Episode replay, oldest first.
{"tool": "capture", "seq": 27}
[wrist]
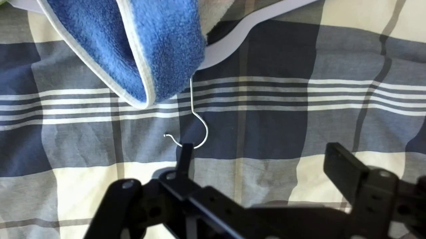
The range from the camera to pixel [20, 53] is 24.7 centimeters.
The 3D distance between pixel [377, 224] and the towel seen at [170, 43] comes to 15.0 centimeters.
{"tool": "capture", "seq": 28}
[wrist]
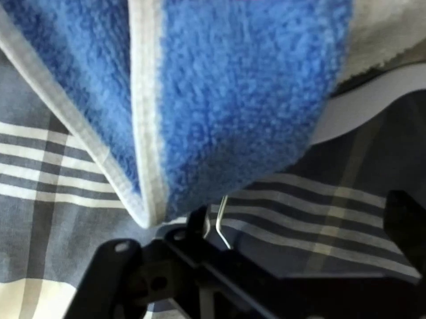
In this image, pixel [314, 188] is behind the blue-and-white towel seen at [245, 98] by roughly 6.9 centimeters.
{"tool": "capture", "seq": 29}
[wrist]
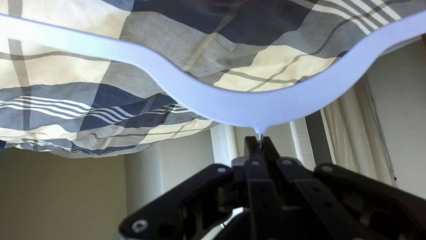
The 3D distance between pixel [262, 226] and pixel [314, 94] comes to 8.7 centimeters.
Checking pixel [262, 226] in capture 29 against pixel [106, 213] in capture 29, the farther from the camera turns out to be pixel [106, 213] in capture 29.
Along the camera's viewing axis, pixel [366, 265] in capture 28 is 17.3 centimeters out.
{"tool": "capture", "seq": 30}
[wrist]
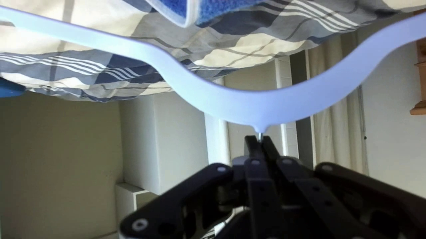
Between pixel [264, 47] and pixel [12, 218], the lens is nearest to pixel [264, 47].
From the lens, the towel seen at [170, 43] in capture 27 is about 16.8 centimeters away.
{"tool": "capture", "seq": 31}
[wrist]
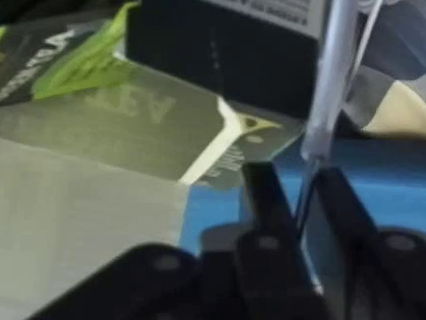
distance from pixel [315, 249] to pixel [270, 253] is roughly 3.8 centimeters
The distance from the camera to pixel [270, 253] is 12.6 centimeters.
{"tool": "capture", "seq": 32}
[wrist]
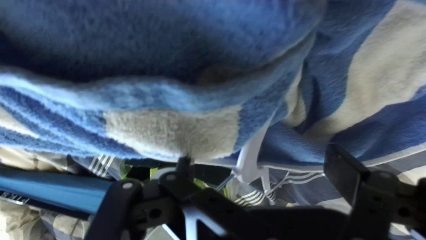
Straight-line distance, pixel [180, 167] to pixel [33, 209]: 83.1 centimeters.
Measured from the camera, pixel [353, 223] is 7.7 centimeters away.
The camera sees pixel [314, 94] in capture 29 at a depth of 13.6 centimeters.
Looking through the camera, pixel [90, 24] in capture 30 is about 29.6 centimeters away.
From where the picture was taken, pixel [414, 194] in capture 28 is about 15.8 centimeters away.
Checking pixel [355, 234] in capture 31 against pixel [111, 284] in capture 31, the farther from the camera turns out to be pixel [355, 234] in capture 31.
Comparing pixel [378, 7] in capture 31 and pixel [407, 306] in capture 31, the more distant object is pixel [378, 7] in capture 31.
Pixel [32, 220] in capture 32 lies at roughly 72.7 centimeters from the camera.
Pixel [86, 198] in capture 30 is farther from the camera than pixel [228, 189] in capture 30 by 161.1 centimeters.
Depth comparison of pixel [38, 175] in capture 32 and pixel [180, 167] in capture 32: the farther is pixel [38, 175] in capture 32.
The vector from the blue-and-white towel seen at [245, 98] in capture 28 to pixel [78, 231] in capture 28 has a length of 13.4 centimeters.
